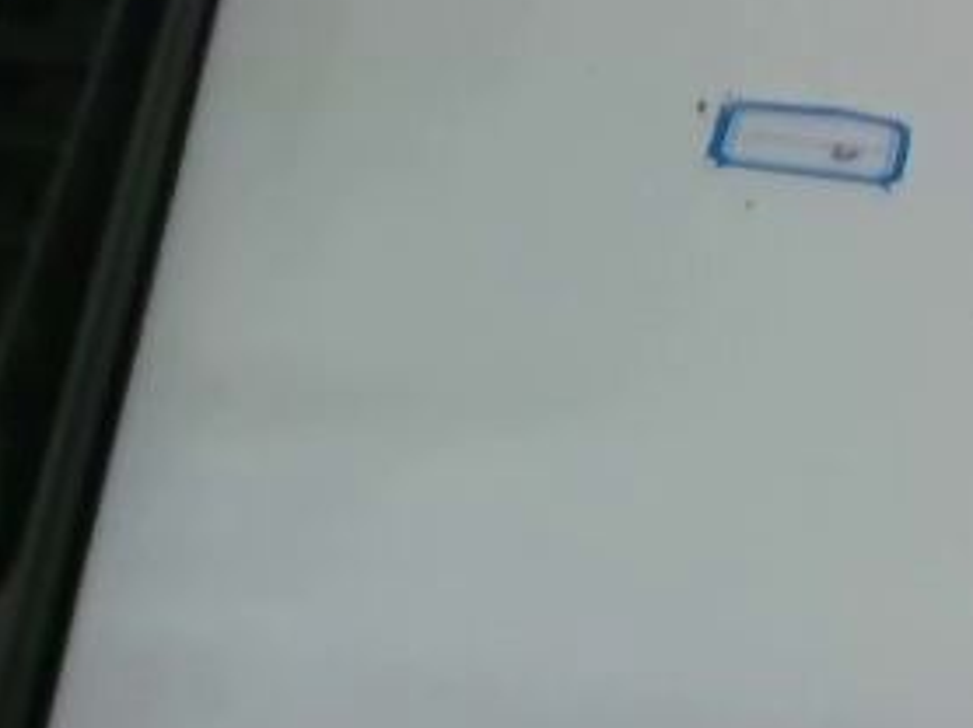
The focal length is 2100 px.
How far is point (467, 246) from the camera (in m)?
0.398
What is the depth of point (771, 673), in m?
0.321
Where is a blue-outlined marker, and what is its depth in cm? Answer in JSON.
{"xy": [810, 141], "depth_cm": 42.2}
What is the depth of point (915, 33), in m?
0.448
